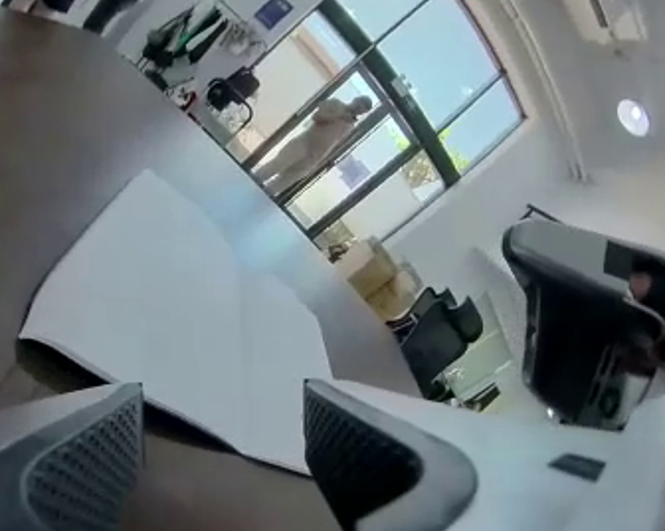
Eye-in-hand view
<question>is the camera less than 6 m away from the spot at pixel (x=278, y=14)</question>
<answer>yes</answer>
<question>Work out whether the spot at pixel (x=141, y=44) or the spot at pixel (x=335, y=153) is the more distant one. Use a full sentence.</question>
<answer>Comparing how far the spot at pixel (x=141, y=44) and the spot at pixel (x=335, y=153) are from the camera, the farther is the spot at pixel (x=335, y=153).</answer>
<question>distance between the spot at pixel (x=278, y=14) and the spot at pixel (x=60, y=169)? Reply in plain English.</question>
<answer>Straight-line distance, the spot at pixel (x=278, y=14) to the spot at pixel (x=60, y=169): 4.25 m.</answer>
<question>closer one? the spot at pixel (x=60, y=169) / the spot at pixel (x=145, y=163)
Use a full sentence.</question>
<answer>Measured from the camera, the closer of the spot at pixel (x=60, y=169) and the spot at pixel (x=145, y=163) is the spot at pixel (x=60, y=169).</answer>
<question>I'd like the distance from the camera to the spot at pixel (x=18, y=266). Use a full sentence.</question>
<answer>The image puts the spot at pixel (x=18, y=266) at a depth of 0.12 m.</answer>
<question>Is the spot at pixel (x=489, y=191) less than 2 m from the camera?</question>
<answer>no</answer>
